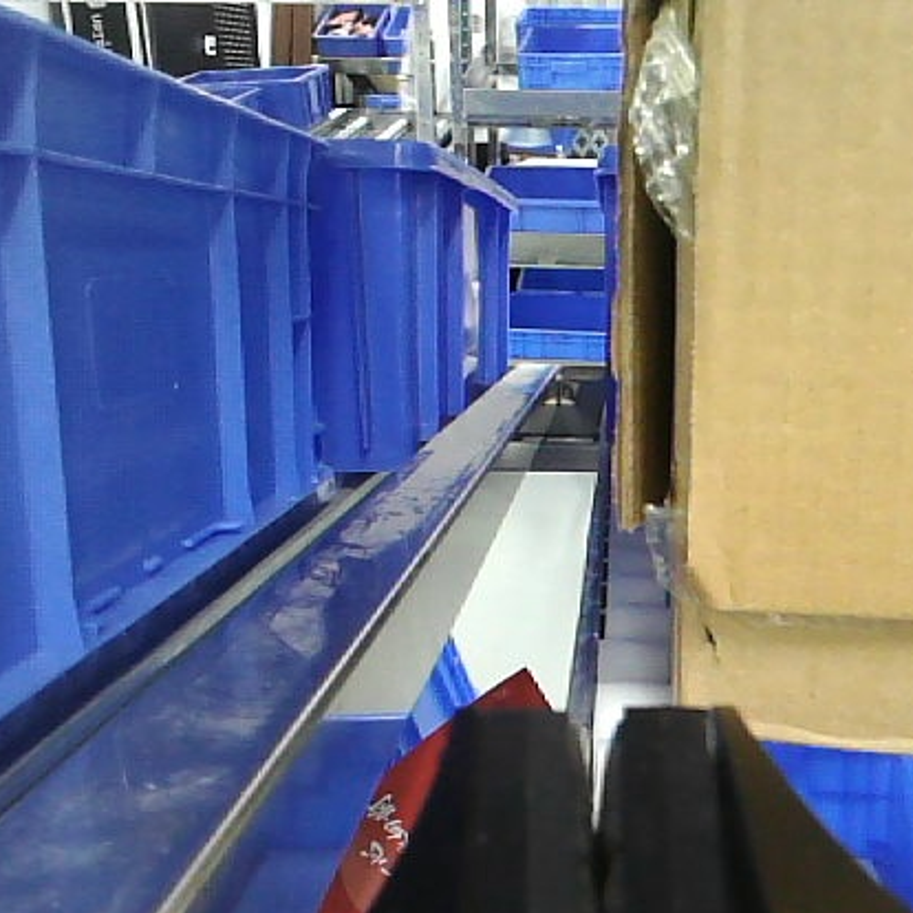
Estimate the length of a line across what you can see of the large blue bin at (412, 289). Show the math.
True span ≈ 16.2 cm
Endpoints: (412, 142), (412, 453)
Span in the image = 453 - 142 = 311 px
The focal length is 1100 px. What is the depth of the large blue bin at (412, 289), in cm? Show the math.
Depth = focal length * true span / span in the image = 1100 * 16.2 / 311 = 57.3 cm
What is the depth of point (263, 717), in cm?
25.4
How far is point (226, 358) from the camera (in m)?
0.406
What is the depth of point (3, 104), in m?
0.251
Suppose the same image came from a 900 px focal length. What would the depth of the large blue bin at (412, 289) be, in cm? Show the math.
Depth = focal length * true span / span in the image = 900 * 16.2 / 311 = 46.9 cm
